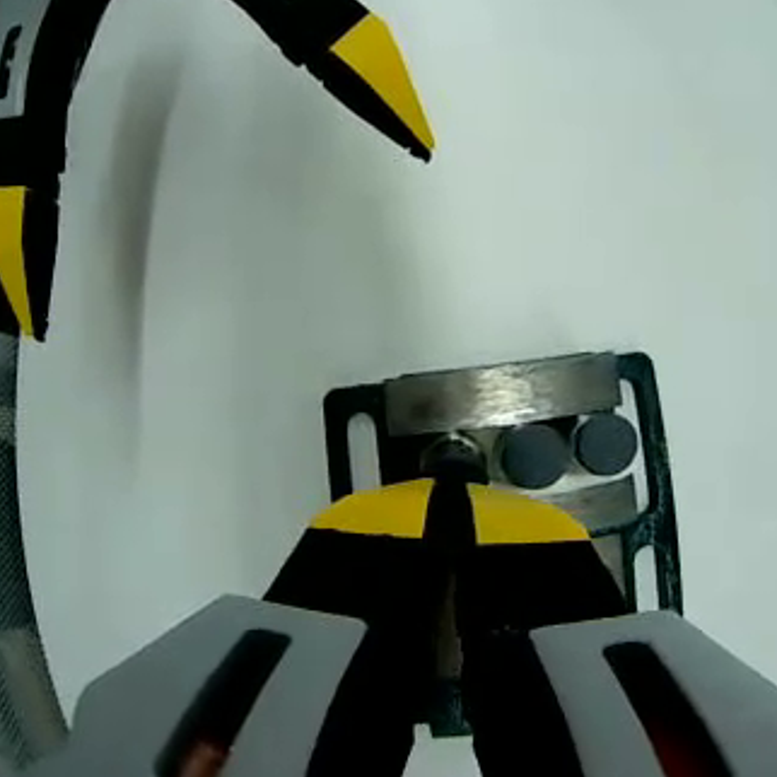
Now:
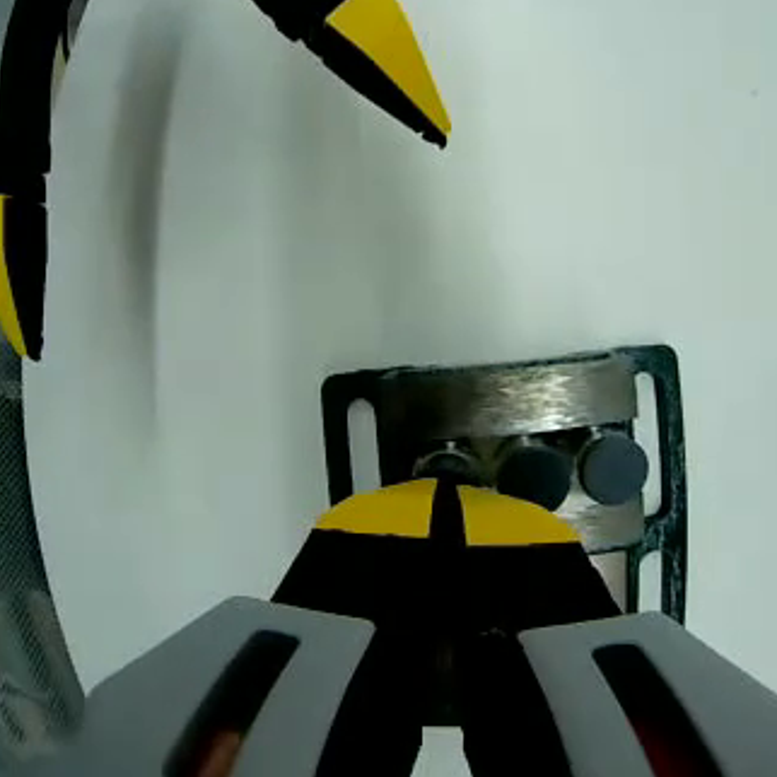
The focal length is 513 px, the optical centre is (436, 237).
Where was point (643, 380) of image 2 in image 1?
[623, 384]
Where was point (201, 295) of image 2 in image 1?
[193, 309]
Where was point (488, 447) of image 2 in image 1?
[489, 436]
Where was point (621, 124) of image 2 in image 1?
[591, 154]
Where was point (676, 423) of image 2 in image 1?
[657, 420]
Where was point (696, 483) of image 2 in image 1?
[680, 481]
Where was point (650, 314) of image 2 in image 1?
[625, 323]
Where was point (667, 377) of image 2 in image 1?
[644, 379]
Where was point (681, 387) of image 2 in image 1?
[658, 388]
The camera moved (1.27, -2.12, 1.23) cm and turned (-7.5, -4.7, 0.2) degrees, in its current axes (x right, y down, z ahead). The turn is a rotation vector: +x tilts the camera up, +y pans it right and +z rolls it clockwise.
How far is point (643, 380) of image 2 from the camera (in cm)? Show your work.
Match in image 1: (623, 384)
Lens distortion: too large to triangulate
Depth by eye ≈ 18.2 cm
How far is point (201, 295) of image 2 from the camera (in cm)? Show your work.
Match in image 1: (193, 309)
Lens distortion: too large to triangulate
Depth by eye ≈ 20.7 cm
